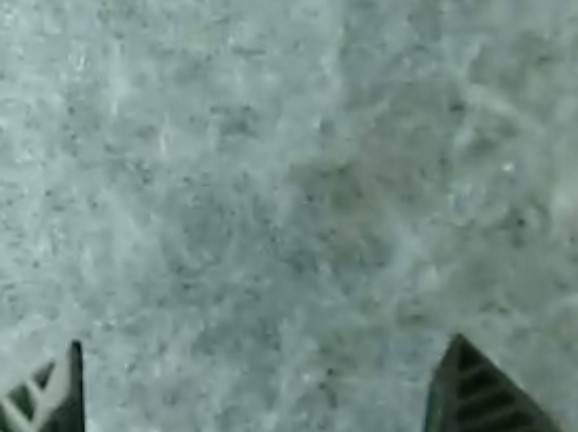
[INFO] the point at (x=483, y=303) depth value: 6.3 inches
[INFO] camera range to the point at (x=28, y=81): 5.9 inches
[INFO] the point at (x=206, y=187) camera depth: 6.0 inches
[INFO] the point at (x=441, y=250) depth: 6.3 inches
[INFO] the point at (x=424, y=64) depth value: 6.2 inches
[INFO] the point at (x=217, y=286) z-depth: 6.0 inches
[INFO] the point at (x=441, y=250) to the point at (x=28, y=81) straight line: 2.8 inches
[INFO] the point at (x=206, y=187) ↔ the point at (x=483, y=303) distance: 1.9 inches
